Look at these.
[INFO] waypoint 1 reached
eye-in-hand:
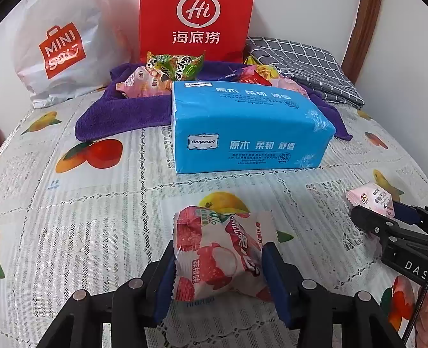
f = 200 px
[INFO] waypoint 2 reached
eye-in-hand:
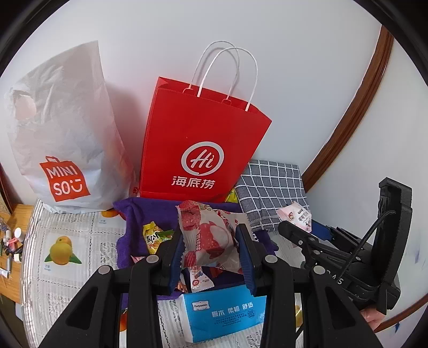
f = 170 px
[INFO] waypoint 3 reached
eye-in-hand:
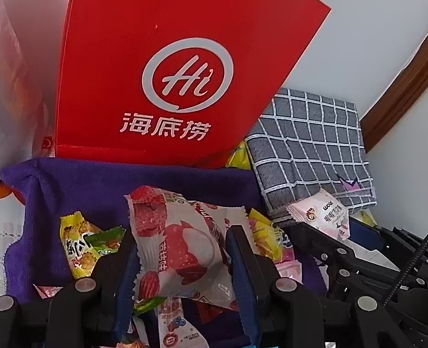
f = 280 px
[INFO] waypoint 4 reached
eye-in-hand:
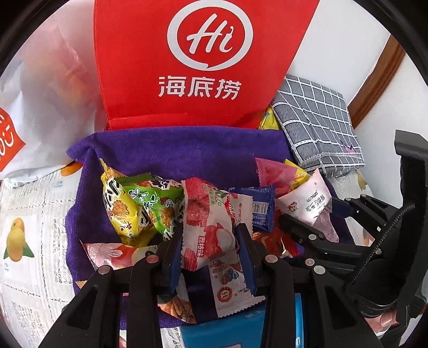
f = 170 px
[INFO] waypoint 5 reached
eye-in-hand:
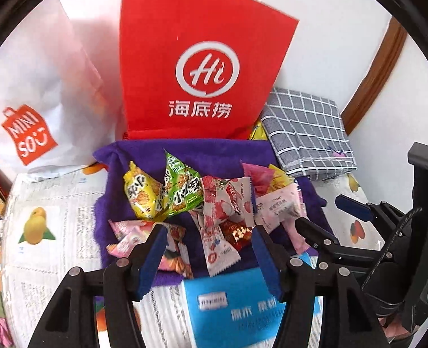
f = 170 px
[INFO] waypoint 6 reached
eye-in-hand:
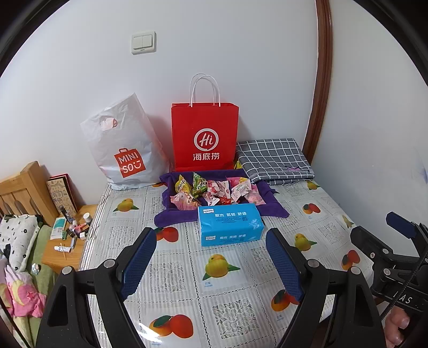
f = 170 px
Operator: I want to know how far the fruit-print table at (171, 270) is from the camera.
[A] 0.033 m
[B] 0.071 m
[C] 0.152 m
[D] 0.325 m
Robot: [D]
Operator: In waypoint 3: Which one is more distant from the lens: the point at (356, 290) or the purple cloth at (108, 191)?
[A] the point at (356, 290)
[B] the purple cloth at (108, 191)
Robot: [B]
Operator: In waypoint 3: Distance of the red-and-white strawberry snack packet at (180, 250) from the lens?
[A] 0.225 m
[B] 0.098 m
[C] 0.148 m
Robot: [B]
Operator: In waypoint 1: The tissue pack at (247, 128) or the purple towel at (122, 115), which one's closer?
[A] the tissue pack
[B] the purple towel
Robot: [A]
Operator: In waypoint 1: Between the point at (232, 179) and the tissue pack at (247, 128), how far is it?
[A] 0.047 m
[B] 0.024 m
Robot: [A]
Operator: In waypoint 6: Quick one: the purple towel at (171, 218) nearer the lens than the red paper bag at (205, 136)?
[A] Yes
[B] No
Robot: [A]
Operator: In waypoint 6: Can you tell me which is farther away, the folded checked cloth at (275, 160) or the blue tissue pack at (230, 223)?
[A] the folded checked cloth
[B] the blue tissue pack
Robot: [A]
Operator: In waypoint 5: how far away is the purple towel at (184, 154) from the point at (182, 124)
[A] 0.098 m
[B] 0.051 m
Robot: [B]
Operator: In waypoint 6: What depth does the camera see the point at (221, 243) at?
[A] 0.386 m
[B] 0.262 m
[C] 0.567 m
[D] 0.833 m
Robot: [A]
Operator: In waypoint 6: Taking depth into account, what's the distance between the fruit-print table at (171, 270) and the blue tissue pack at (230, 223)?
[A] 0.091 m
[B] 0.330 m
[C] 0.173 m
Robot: [C]
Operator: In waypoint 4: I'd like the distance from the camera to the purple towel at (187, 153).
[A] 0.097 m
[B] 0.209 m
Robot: [B]
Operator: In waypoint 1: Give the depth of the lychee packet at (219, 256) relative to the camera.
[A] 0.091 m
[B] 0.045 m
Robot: [A]
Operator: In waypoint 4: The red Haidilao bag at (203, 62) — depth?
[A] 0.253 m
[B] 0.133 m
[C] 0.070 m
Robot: [B]
